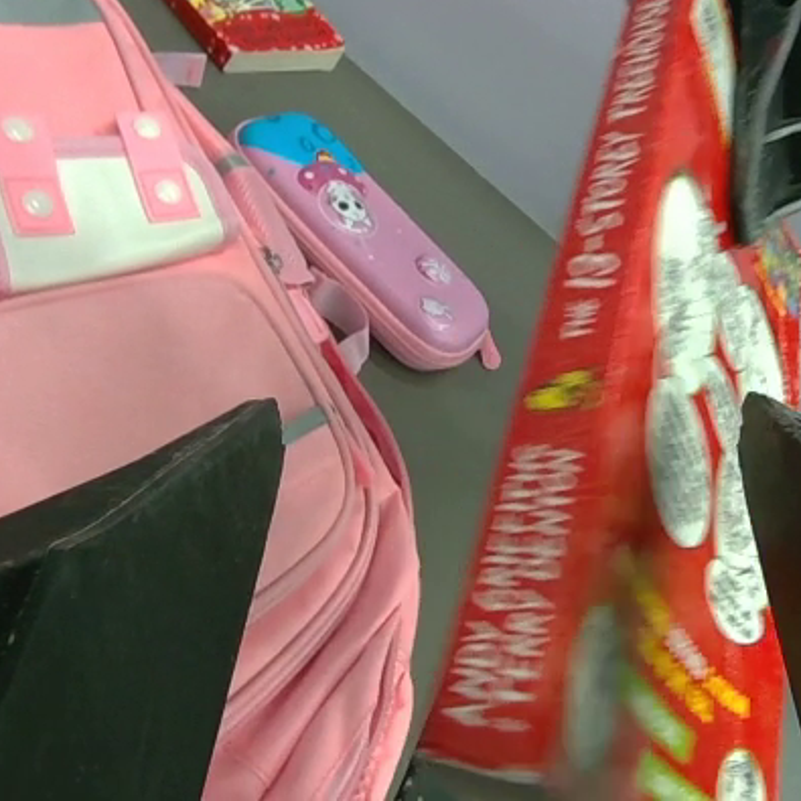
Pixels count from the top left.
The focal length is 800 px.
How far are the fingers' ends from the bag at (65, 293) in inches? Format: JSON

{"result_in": 10}

